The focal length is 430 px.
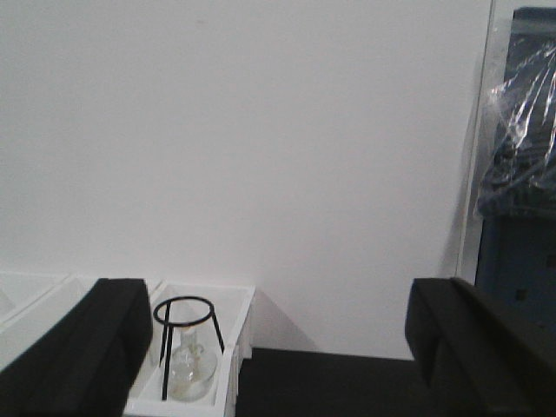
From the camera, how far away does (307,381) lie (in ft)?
2.122

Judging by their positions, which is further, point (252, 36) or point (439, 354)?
point (252, 36)

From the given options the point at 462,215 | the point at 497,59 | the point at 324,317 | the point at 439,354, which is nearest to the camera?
the point at 439,354

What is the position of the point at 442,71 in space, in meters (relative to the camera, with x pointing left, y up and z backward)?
(-0.232, 0.173, -0.612)

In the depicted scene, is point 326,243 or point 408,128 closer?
point 408,128

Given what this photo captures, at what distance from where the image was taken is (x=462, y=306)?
101 millimetres

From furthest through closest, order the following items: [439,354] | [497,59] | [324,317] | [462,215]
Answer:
[324,317] > [462,215] > [497,59] > [439,354]

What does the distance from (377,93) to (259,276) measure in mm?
339

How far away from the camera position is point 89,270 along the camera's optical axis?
73.0cm

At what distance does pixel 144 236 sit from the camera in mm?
706

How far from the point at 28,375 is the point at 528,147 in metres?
0.588

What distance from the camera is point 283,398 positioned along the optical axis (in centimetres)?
61.1

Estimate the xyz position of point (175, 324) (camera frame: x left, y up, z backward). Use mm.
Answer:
(130, -166, -554)

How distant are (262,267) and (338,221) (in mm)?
143

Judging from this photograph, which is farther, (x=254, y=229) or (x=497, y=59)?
(x=254, y=229)

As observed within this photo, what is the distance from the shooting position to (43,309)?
639mm

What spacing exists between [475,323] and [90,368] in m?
0.079

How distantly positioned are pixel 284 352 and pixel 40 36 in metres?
0.622

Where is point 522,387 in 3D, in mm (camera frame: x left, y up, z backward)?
(-42, -33, -74)

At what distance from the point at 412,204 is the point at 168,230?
1.260ft

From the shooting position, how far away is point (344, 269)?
68.4cm

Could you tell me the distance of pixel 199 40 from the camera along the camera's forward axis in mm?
632

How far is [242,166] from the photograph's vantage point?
66.4 centimetres
